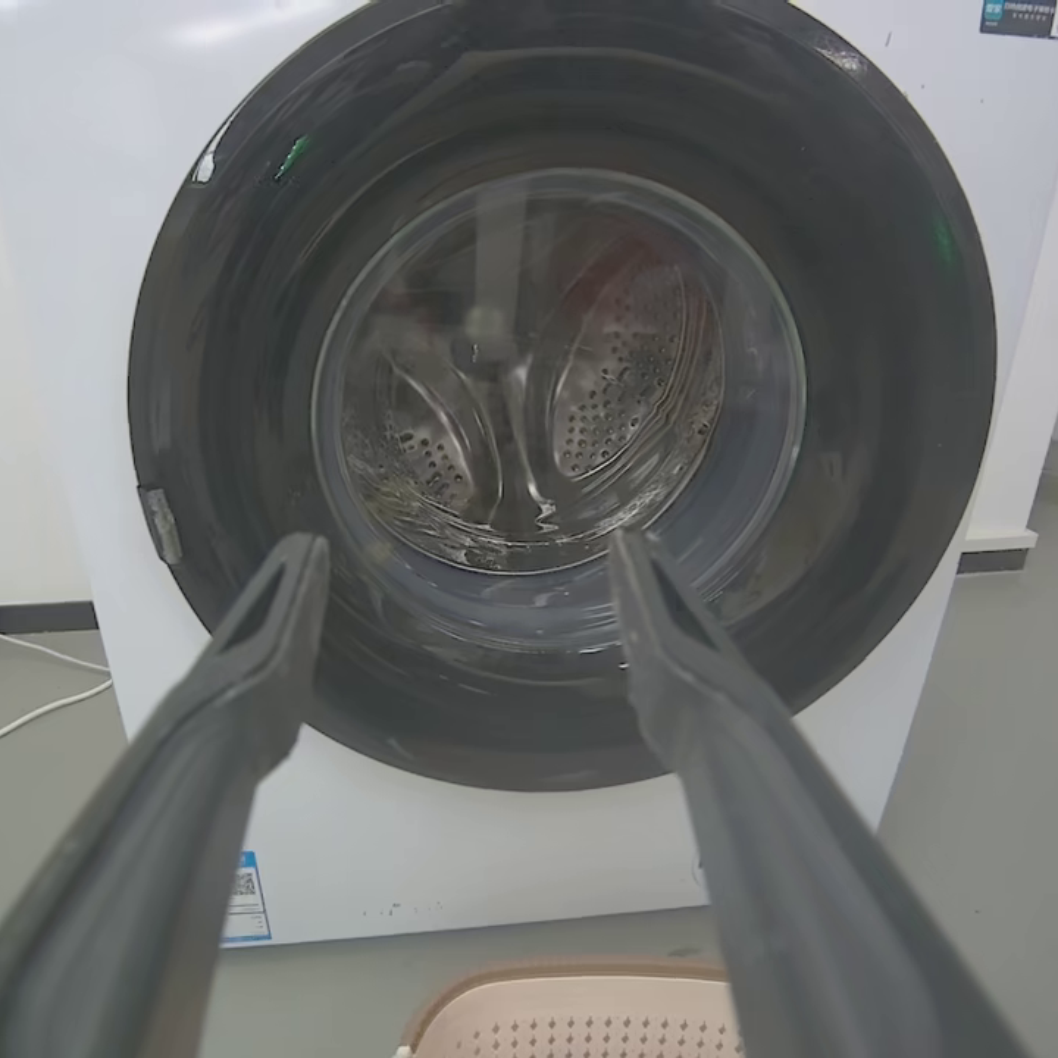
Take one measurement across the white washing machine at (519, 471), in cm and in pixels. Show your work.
Real size: about 54.9 cm
Opposite edges: (62, 471), (976, 471)
Size in pixels = 976 - 62 = 914 px
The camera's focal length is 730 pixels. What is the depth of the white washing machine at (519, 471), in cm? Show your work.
Distance from the camera = focal length * real size / size in pixels = 730 * 54.9 / 914 = 43.8 cm
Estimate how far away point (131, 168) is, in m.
0.38
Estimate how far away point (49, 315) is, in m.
0.40
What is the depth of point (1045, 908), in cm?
67.1
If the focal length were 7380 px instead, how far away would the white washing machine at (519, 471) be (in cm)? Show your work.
Distance from the camera = focal length * real size / size in pixels = 7380 * 54.9 / 914 = 443.3 cm
